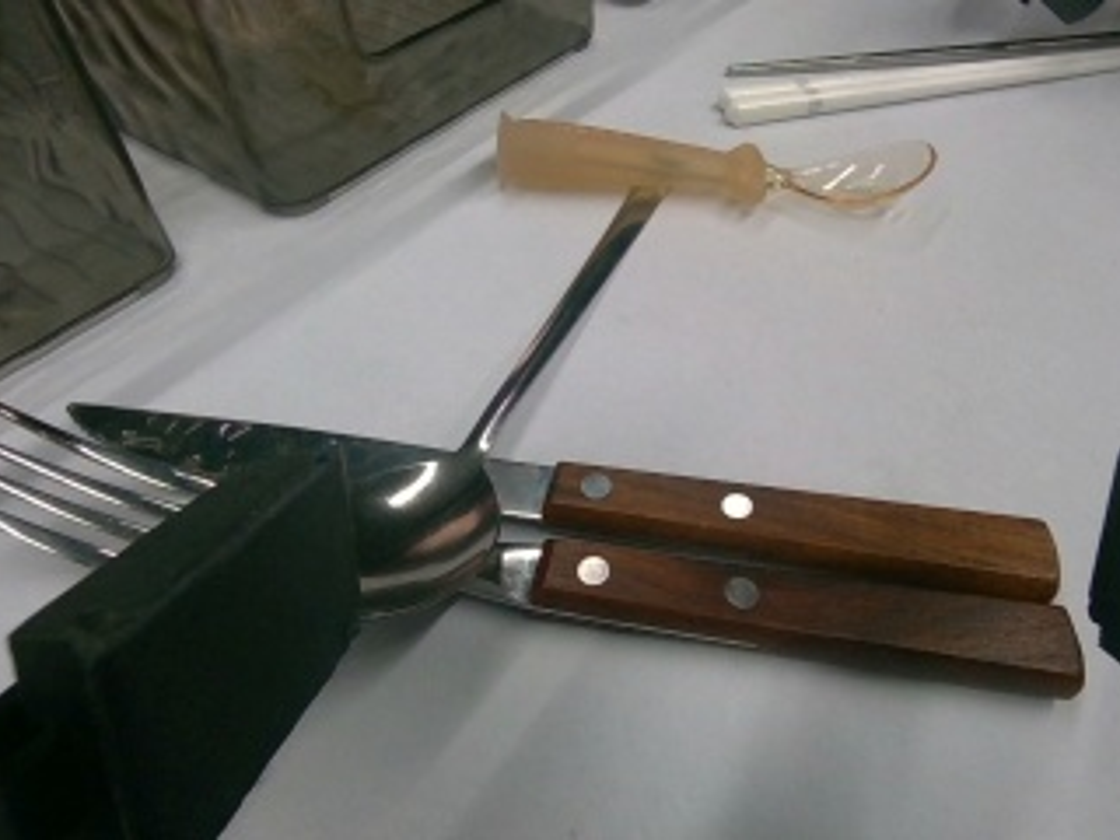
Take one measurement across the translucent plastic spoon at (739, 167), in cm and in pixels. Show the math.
Actual size: about 13.6 cm
Edges: (497, 153), (923, 178)
Size in the image = sqrt((923 - 497)^2 + (178 - 153)^2) = 427 px
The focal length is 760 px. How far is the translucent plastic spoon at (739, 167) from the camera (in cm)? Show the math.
Depth = focal length * actual size / size in the image = 760 * 13.6 / 427 = 24.2 cm
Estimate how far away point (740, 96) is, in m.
0.26
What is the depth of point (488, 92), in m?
0.25
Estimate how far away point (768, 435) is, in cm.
17.4
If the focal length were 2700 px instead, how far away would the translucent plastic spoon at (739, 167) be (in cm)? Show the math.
Depth = focal length * actual size / size in the image = 2700 * 13.6 / 427 = 86.0 cm
